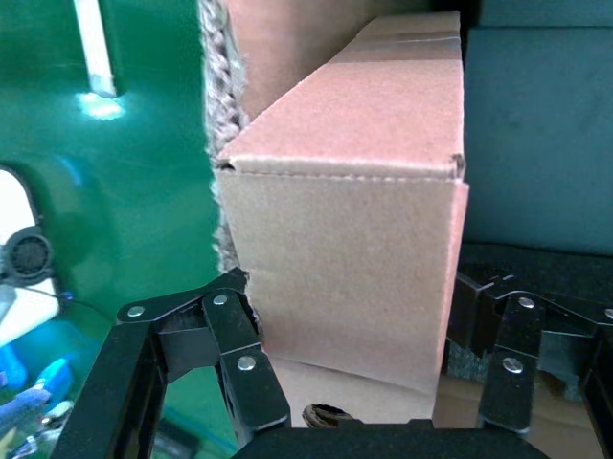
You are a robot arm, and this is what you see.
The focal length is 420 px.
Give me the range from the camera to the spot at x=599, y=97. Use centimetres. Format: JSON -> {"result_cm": 30.2}
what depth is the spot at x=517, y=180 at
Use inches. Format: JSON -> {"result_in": 13.8}
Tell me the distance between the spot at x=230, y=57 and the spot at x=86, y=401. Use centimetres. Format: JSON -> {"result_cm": 10.7}
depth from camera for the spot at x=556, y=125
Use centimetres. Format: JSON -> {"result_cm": 32.1}
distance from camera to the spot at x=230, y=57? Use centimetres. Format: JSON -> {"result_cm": 14.0}
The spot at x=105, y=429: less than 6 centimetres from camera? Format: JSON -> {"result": false}
